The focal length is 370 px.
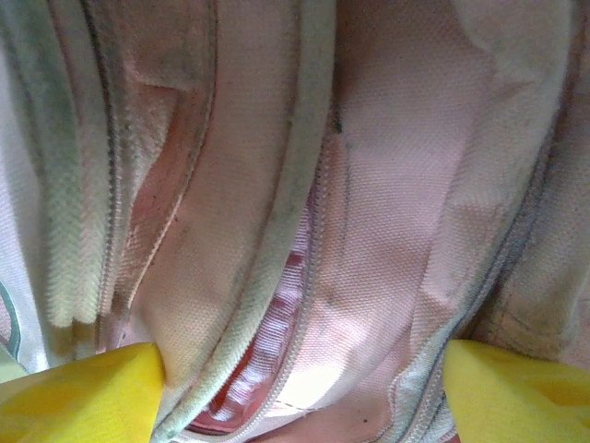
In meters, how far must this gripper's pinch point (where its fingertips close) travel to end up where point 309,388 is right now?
0.02

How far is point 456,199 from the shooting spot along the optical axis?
81 mm

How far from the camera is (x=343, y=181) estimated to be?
3.39 inches

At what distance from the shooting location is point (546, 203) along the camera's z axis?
7.6 centimetres

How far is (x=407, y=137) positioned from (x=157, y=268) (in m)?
0.07

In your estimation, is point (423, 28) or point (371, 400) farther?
point (371, 400)

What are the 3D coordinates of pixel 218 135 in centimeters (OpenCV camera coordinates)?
(-1.8, -2.1, 8.5)

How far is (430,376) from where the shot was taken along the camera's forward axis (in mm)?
94

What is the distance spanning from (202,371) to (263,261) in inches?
1.27

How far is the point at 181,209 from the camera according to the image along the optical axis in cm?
9.1

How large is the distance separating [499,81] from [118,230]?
9.1 centimetres

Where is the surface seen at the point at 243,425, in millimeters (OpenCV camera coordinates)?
(-15, 61, 109)

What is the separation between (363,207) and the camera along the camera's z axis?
0.290 feet

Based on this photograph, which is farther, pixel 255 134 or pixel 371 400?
pixel 371 400

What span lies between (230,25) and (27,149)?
50 mm

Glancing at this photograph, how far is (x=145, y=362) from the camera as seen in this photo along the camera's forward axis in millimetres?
83

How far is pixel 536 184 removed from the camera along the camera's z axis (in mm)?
75

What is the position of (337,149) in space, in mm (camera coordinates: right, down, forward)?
(10, -18, 84)

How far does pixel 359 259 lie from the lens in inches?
3.58

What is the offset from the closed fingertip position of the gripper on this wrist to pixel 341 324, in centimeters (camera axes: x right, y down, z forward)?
(1.0, -0.8, 0.3)

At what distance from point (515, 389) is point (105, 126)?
9.9 centimetres

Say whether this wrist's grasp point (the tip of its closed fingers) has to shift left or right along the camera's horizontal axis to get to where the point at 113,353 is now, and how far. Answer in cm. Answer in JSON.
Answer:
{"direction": "left", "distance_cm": 4.3}

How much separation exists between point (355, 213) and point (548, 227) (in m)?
0.04

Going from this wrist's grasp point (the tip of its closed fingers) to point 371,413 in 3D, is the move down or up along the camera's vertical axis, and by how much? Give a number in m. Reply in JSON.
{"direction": "down", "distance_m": 0.022}
